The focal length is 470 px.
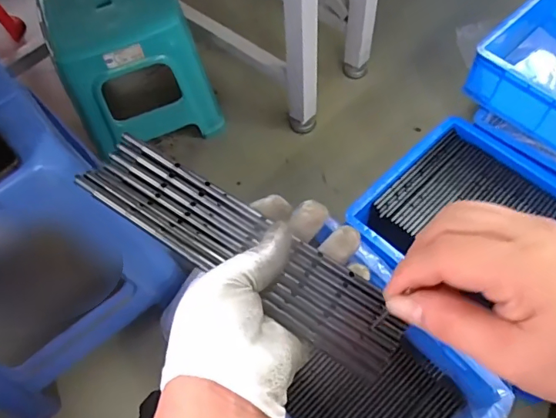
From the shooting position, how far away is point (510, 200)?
0.808m

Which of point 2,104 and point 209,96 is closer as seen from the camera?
point 2,104

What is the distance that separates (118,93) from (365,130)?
57.7 cm

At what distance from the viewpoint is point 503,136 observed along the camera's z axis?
0.861m

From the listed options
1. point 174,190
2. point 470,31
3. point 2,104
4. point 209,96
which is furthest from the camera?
point 470,31

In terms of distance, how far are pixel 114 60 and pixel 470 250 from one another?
73.7cm

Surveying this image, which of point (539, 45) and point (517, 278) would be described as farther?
point (539, 45)

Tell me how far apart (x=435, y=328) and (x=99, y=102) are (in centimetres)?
75.2

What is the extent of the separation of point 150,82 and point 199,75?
0.273 meters

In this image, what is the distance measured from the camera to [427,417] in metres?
0.692

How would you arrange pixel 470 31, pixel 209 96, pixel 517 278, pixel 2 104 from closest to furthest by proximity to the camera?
pixel 517 278 < pixel 2 104 < pixel 209 96 < pixel 470 31

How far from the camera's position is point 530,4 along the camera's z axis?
874mm

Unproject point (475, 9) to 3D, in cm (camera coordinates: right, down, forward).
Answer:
(46.2, -46.5, 110.2)

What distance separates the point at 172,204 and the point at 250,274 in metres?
0.078

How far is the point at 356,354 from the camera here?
0.289m

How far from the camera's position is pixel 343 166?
37.99 inches

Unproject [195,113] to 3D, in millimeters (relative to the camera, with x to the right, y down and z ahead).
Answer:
(-164, -190, 943)

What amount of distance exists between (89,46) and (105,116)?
0.137m

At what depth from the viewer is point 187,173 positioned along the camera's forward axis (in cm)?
31.6

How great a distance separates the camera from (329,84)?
1.102m

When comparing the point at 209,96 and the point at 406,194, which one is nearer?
the point at 406,194

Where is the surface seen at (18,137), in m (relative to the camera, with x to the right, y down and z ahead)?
(-0.274, -0.075, 0.496)

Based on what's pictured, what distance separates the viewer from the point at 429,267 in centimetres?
22.9
